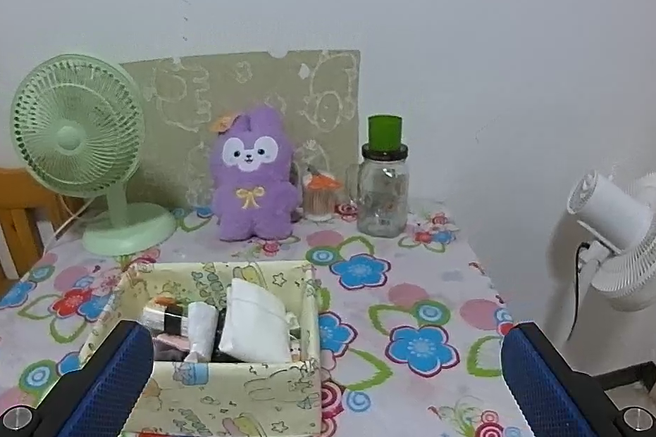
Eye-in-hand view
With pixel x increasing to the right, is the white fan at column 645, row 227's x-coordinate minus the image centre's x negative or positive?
positive
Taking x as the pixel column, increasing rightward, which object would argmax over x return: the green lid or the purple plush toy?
the green lid
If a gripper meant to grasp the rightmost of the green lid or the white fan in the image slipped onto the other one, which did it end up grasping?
the green lid
